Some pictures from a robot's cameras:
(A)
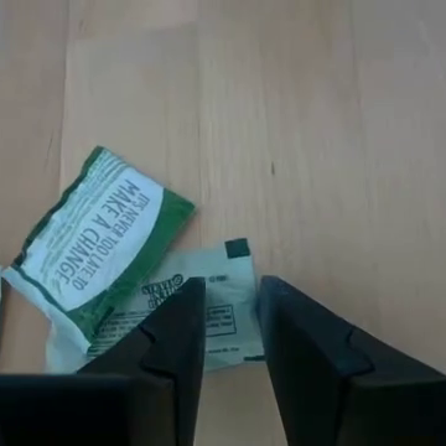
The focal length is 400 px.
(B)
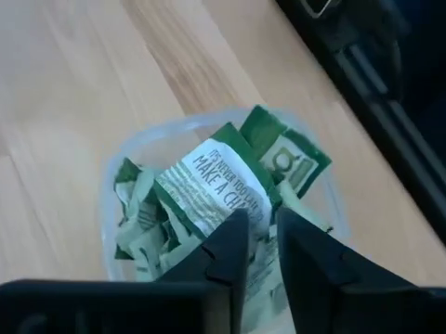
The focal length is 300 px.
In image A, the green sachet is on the left.
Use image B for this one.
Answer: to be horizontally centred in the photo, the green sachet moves left.
